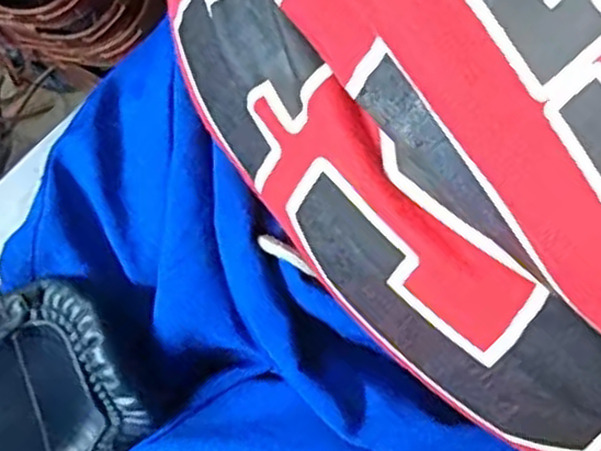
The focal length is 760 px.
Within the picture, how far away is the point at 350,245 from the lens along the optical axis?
0.727 feet

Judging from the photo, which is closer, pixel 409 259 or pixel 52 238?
pixel 409 259

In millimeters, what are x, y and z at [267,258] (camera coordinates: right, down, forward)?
(-13, 12, 288)

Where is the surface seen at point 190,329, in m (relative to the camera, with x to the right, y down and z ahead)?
(-0.045, 0.043, 0.311)

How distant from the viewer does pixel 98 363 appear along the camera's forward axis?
0.970 feet

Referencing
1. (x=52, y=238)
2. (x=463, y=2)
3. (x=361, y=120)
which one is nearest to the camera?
(x=463, y=2)

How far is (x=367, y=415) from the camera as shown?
278 millimetres

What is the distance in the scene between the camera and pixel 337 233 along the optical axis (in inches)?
8.79

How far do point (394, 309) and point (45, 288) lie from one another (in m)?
0.161

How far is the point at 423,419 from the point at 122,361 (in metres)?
0.118

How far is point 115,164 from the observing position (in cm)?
32.7

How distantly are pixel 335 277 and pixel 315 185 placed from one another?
0.103 ft

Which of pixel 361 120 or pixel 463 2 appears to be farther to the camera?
pixel 361 120

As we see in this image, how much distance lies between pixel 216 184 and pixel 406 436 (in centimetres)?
11.7

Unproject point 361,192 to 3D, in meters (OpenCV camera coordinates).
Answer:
(0.017, -0.009, 0.212)

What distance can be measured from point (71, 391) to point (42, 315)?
43mm

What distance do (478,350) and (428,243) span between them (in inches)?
1.33

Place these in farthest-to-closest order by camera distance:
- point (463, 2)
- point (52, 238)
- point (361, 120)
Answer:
point (52, 238) → point (361, 120) → point (463, 2)

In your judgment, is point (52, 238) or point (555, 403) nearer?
point (555, 403)

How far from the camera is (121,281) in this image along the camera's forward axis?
31.4 cm

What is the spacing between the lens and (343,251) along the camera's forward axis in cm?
22.5

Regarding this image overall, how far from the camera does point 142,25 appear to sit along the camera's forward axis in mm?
736

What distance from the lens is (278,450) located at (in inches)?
11.98
